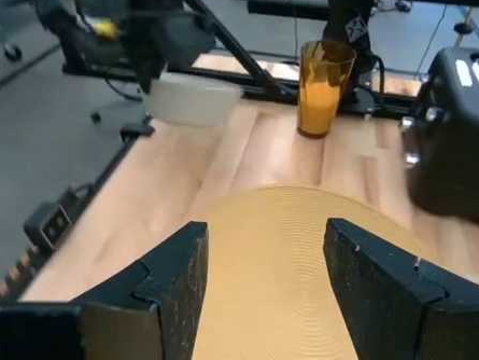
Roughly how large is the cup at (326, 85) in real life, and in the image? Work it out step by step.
True span ≈ 16.7 cm
Endpoints: (323, 136), (329, 41)
Span in the image = √((329 − 323)² + (136 − 41)²) = 95 px
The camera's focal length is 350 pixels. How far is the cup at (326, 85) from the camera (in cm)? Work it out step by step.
Distance from the camera = focal length × true span / span in the image = 350 × 16.7 / 95 = 61.5 cm
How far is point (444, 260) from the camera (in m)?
0.46
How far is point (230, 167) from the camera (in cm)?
59.3
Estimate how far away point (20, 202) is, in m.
1.63
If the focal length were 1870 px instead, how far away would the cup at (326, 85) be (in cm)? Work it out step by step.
Distance from the camera = focal length × true span / span in the image = 1870 × 16.7 / 95 = 328.7 cm
